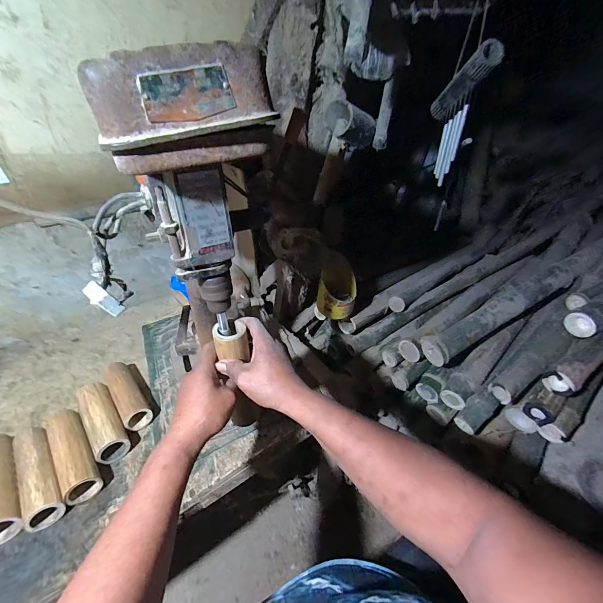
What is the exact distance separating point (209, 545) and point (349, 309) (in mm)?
782

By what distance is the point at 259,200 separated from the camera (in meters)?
0.881

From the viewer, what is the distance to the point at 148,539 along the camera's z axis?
0.305 meters

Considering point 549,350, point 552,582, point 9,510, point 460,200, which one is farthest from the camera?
point 460,200

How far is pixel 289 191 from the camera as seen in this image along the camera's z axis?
2.832 feet

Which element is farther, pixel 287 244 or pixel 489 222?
pixel 489 222

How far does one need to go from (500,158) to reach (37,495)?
7.659 ft

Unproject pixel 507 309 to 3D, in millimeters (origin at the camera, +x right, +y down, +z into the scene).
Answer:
(501, 19, 781)

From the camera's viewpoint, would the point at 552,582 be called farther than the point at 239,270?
No

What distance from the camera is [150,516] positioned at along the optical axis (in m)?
0.318

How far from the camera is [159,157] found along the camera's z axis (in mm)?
267

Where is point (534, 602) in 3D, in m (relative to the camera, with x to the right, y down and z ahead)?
(0.167, 0.215, 0.235)

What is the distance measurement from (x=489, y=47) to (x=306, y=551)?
121.7cm

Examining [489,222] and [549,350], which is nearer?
[549,350]

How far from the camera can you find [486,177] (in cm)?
193.6

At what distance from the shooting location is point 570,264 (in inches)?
33.86

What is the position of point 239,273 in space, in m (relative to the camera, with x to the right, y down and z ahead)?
(-0.197, -0.091, 1.049)

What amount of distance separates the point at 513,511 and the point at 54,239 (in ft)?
3.499

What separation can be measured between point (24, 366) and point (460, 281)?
1279 millimetres

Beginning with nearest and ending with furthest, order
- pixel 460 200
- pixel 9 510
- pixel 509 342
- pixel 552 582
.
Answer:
pixel 552 582 < pixel 9 510 < pixel 509 342 < pixel 460 200

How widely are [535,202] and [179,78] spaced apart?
2.008 metres

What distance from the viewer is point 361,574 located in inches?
17.07

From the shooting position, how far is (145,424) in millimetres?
672
